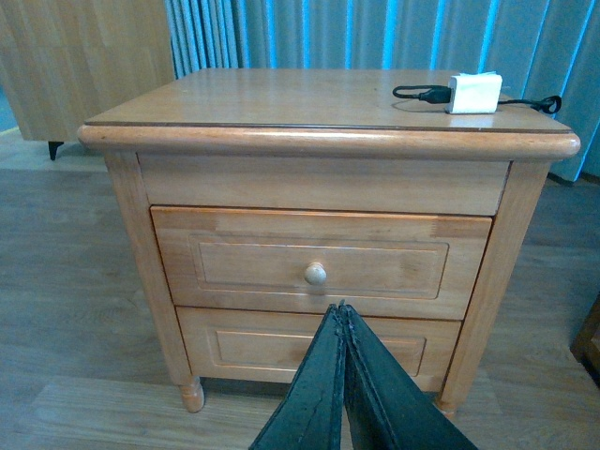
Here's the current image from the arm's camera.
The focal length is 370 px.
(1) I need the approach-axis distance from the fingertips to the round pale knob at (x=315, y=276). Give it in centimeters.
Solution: 26.1 centimeters
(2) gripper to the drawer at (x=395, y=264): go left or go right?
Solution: right
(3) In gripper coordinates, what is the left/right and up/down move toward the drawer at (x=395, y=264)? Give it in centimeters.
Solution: right by 9.8 centimeters / down by 17.8 centimeters
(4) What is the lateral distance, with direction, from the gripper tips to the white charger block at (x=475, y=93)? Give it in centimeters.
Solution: right by 16.7 centimeters
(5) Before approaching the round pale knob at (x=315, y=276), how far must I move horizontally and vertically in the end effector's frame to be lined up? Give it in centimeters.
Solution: right by 0.8 centimeters / down by 18.5 centimeters
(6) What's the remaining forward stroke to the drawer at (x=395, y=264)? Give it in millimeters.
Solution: 272 millimeters
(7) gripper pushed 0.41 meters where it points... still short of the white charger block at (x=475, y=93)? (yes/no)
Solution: no
